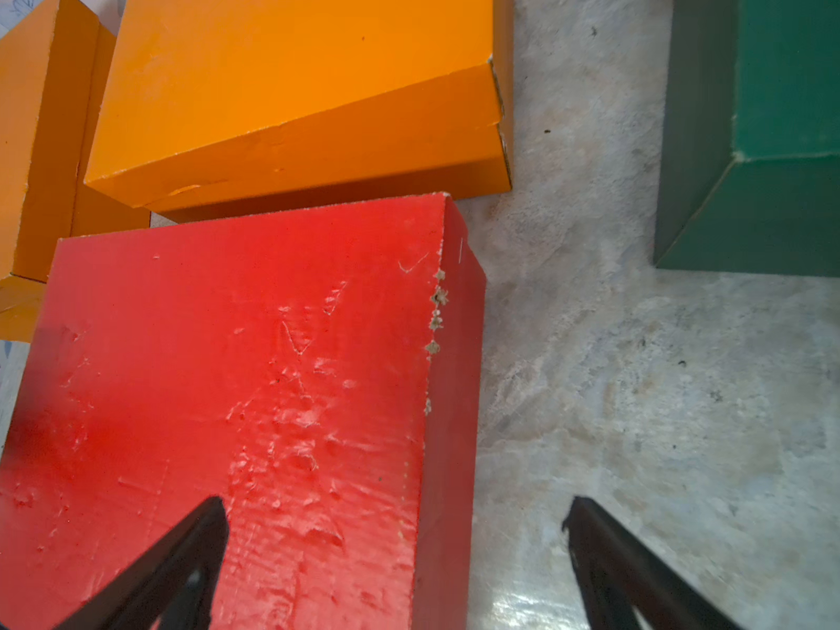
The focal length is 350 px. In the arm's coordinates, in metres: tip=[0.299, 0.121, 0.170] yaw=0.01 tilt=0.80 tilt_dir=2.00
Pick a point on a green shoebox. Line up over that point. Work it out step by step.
Green shoebox: pixel (798, 167)
Going straight down, the gripper lands at: (501, 455)
Gap right in the image ≈ 0.117 m
Gap up in the image ≈ 0.098 m
Image right, in the arm's axes = (cos(yaw), sin(yaw)) = (cos(0.01), sin(0.01)) = (1.000, 0.010)
Image up, in the arm's axes = (-sin(yaw), cos(yaw)) = (-0.010, 1.000)
Move = gap right × image right + gap up × image up = 0.117 × (1.000, 0.010) + 0.098 × (-0.010, 1.000) = (0.116, 0.099) m
Target = tip + move = (0.299, 0.121) + (0.116, 0.099) = (0.415, 0.220) m
Distance to move = √(0.116² + 0.099²) = 0.153 m
Lined up before the move (within 0.02 m)? 0.153 ≥ 0.02, so no
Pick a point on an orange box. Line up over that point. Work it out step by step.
Orange box: pixel (297, 103)
Going straight down, the gripper lands at: (501, 455)
Gap right in the image ≈ -0.087 m
Gap up in the image ≈ 0.189 m
Image right, in the arm's axes = (cos(yaw), sin(yaw)) = (cos(0.01), sin(0.01)) = (1.000, 0.010)
Image up, in the arm's axes = (-sin(yaw), cos(yaw)) = (-0.010, 1.000)
Move = gap right × image right + gap up × image up = -0.087 × (1.000, 0.010) + 0.189 × (-0.010, 1.000) = (-0.089, 0.188) m
Target = tip + move = (0.299, 0.121) + (-0.089, 0.188) = (0.210, 0.309) m
Distance to move = √((-0.089)² + 0.188²) = 0.208 m
Lined up before the move (within 0.02 m)? 0.208 ≥ 0.02, so no
